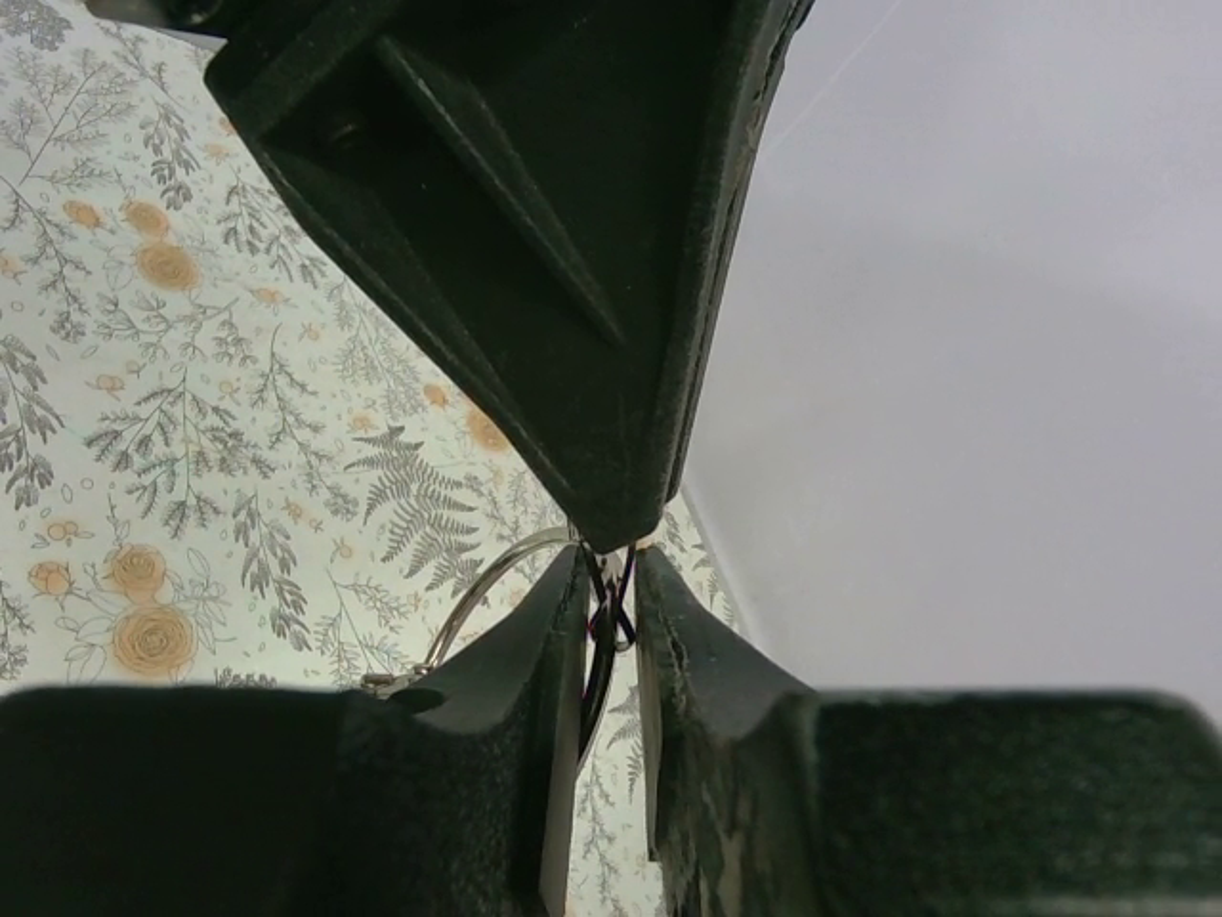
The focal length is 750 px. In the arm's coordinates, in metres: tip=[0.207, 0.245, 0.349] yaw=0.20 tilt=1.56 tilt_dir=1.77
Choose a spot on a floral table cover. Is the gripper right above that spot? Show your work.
Floral table cover: pixel (256, 495)
Going straight down, the gripper lands at: (142, 853)
Error right in the image: about -0.010 m (as if seen from straight overhead; perspective puts the point's pixel right of the landing spot)
Error up in the image: about 0.205 m
Image right, in the arm's axes = (cos(yaw), sin(yaw)) = (cos(0.20), sin(0.20)) = (0.980, 0.199)
Image up, in the arm's axes = (-sin(yaw), cos(yaw)) = (-0.199, 0.980)
Move = error right * image right + error up * image up = -0.010 * (0.980, 0.199) + 0.205 * (-0.199, 0.980) = (-0.051, 0.199) m
Goal = tip + move = (0.207, 0.245) + (-0.051, 0.199) = (0.156, 0.444) m
Length of the move = sqrt((-0.051)^2 + 0.199^2) = 0.205 m
Lined up (within 0.02 m)? 0.205 >= 0.02, so no
